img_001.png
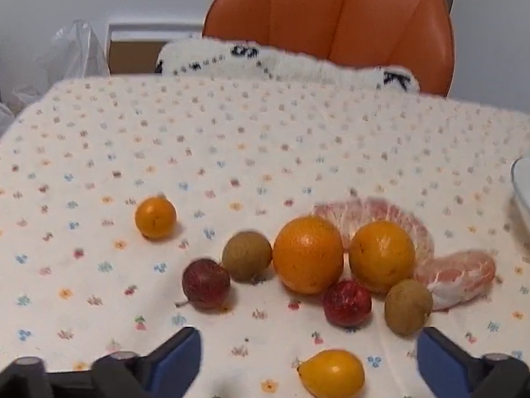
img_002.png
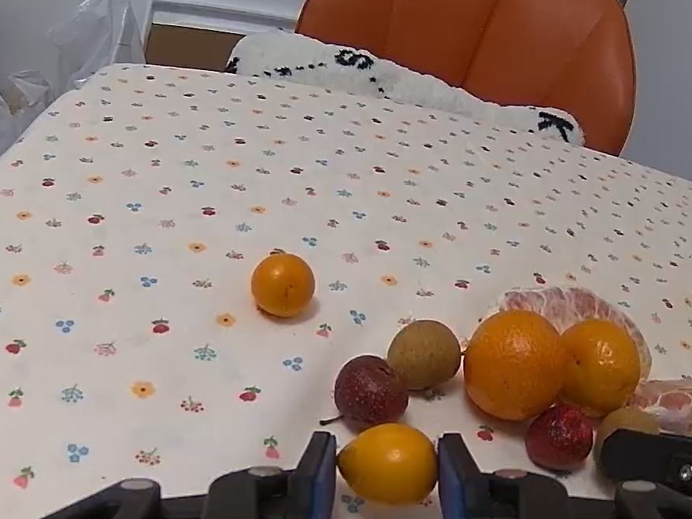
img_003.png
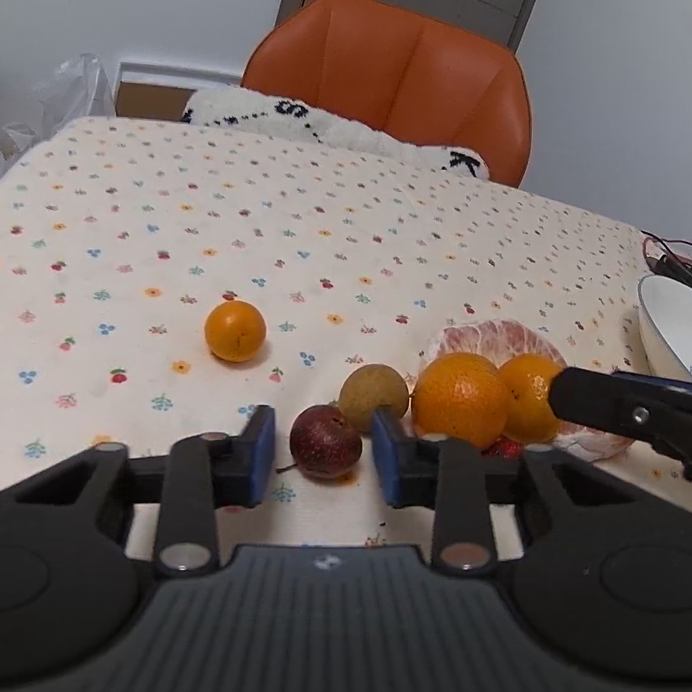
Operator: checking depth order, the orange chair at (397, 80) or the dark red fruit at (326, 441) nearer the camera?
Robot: The dark red fruit, by the look of it.
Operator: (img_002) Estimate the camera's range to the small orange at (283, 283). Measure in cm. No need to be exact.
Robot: About 23 centimeters from the camera.
